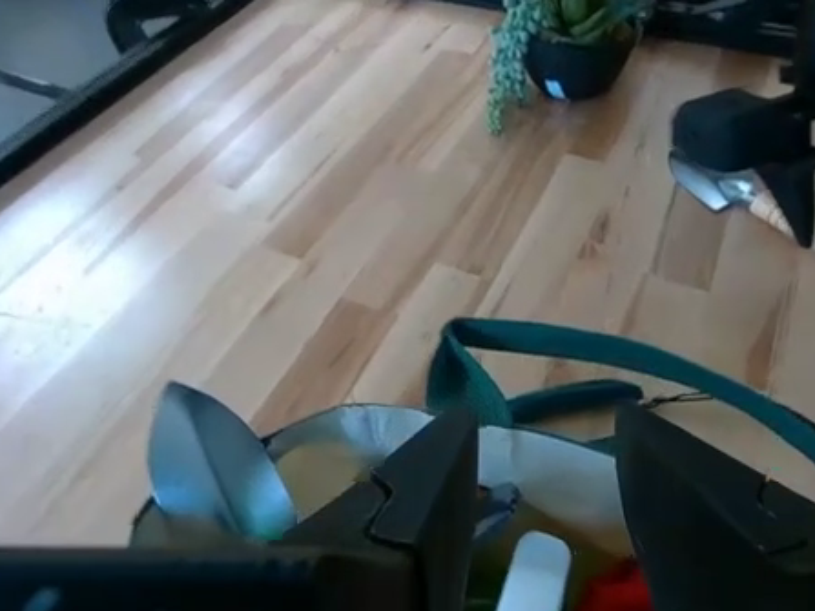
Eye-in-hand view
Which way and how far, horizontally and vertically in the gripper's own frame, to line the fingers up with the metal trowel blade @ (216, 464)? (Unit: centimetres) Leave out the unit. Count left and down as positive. 8.8, 3.6
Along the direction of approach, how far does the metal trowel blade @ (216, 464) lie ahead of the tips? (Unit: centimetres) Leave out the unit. 4.6
